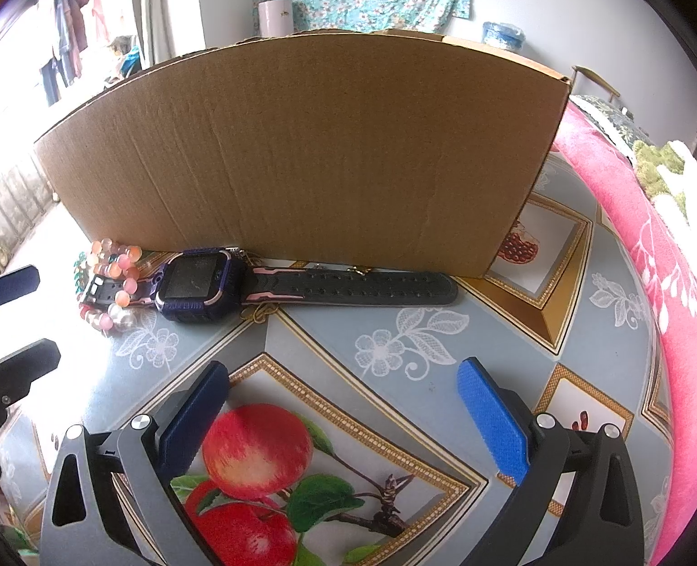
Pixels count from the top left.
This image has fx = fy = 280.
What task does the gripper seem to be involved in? Picking up a watch or bracelet
Distance of point (576, 315) from the lens? Report lengths in cm. Round it. 14
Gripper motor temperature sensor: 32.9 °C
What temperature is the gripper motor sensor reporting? The gripper motor sensor reports 32.9 °C.
Is the purple smartwatch at (200, 282) or is the brown cardboard box at (299, 155) the farther one from the camera? purple smartwatch
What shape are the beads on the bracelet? Mostly round
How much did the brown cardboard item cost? The photo can't tell what the cardboard item cost.
Which has the larger distance to the camera, point (554, 447) or the grey-blue cloth at (390, 345)? grey-blue cloth at (390, 345)
